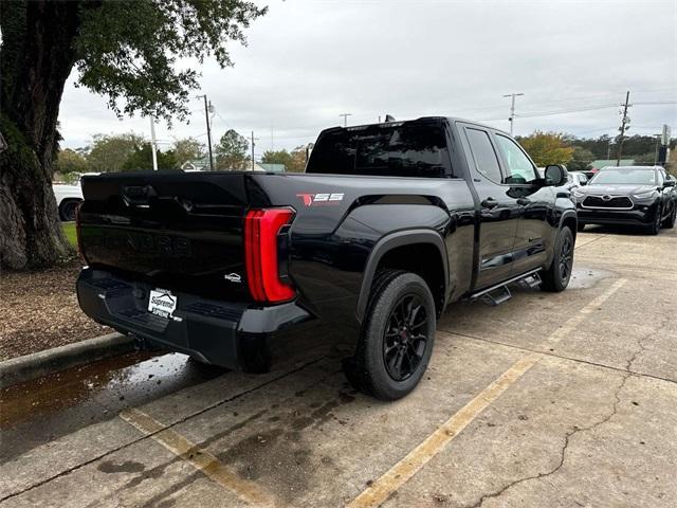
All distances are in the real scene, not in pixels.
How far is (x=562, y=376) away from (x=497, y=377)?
0.47 meters

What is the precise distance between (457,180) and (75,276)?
16.1 feet

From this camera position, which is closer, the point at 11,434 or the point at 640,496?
the point at 640,496

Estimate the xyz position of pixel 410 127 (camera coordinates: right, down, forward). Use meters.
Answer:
(0.60, -1.05, 4.11)

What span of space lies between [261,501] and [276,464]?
0.29 meters

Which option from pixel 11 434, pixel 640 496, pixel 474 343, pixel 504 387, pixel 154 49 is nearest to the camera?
pixel 640 496

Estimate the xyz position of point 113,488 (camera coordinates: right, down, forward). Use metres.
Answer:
(-1.09, 1.13, 2.40)

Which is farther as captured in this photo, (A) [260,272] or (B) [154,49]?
(B) [154,49]

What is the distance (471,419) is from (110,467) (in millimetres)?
2048

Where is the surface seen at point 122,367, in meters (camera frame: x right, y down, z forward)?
(-1.70, 0.89, 3.89)

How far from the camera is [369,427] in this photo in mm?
2949

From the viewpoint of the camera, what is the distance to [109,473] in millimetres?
2518

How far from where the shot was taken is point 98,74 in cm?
619

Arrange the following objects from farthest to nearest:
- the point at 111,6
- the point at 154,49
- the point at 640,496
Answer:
the point at 154,49, the point at 111,6, the point at 640,496

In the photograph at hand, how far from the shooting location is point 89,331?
14.1 feet

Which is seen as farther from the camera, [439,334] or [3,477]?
[439,334]

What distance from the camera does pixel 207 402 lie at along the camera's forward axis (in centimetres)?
329

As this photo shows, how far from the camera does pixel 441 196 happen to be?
3549 mm

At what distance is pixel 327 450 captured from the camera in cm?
271

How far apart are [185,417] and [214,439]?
0.37 metres

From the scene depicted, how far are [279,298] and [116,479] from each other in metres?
1.22

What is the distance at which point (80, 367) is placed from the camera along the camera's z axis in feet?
12.7

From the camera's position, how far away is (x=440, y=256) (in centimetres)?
352
